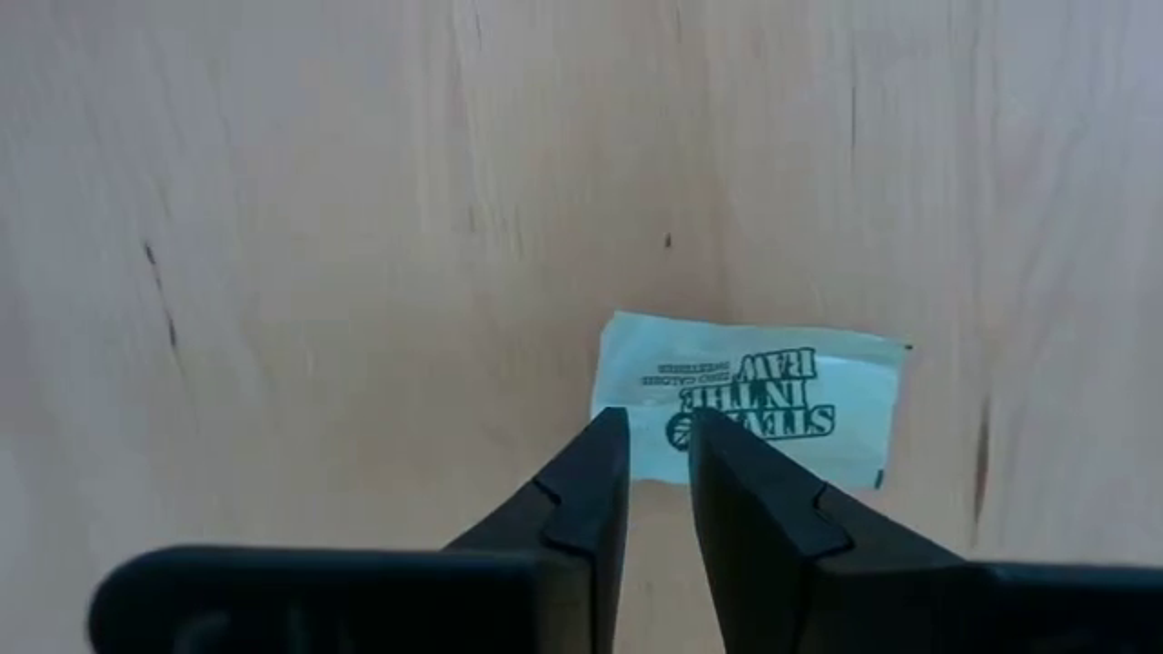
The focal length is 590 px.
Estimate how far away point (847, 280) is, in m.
0.117
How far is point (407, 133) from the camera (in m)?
0.111
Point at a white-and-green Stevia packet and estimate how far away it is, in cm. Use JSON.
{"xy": [802, 380], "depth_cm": 11.4}
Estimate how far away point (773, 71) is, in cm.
11.1
